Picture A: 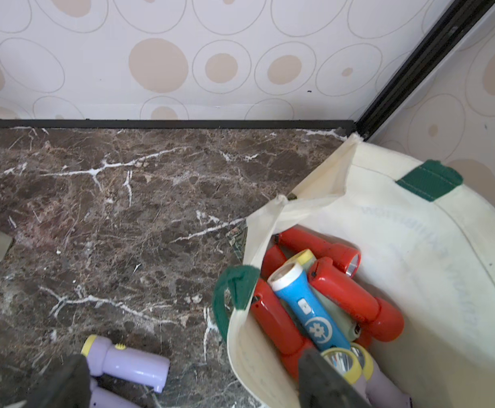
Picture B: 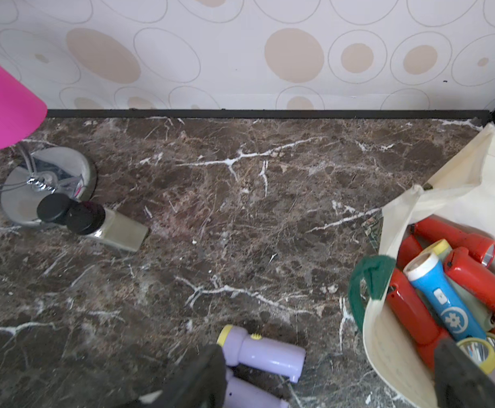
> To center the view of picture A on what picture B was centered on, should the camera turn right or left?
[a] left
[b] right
a
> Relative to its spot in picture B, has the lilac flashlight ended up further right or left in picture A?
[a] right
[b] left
b
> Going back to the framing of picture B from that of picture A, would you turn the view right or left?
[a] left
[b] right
a
